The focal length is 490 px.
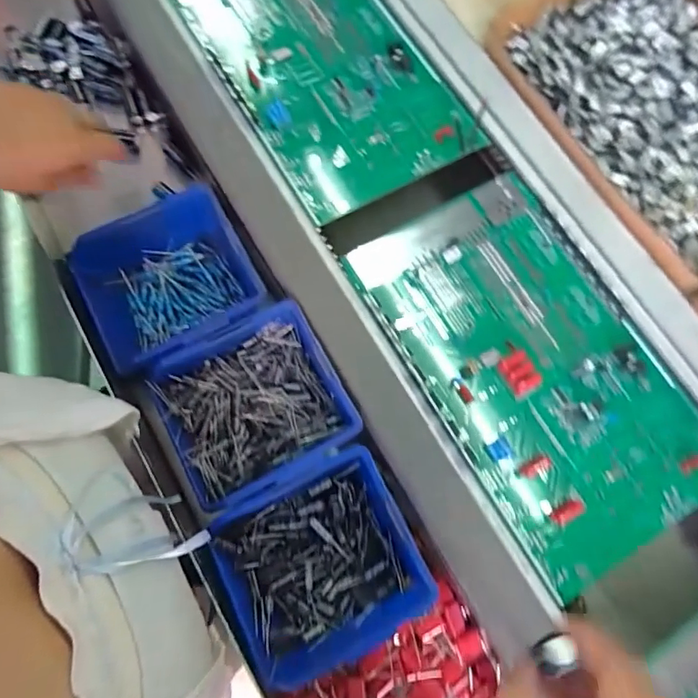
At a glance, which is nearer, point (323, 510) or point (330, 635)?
point (330, 635)

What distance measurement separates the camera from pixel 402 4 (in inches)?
19.93

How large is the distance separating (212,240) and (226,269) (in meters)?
0.04

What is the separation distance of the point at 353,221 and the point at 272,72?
0.18 meters

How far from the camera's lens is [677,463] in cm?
38.0

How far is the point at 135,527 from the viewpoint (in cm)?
28.7

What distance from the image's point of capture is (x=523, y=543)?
35.3 centimetres

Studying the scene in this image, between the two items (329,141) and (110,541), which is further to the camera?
(329,141)

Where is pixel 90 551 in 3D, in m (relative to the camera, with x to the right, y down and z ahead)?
(-0.136, 0.107, 0.259)

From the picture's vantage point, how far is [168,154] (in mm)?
487

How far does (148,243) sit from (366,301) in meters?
0.20

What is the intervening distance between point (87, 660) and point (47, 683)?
1.7 centimetres

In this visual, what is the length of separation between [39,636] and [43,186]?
292 mm

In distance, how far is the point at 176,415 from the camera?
38.0cm

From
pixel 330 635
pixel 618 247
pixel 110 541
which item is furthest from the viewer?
pixel 618 247

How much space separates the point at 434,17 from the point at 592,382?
0.39 m

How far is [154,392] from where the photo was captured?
379 millimetres

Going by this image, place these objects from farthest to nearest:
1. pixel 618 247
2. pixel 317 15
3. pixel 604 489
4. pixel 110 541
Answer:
pixel 317 15 > pixel 618 247 > pixel 604 489 > pixel 110 541

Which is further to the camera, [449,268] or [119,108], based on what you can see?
[119,108]

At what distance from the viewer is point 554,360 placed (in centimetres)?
39.8

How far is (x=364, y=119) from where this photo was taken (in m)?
0.46

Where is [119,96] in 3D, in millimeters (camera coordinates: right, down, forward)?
(-238, -262, 507)

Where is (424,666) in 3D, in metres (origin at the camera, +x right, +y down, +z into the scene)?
(0.056, 0.237, 0.365)
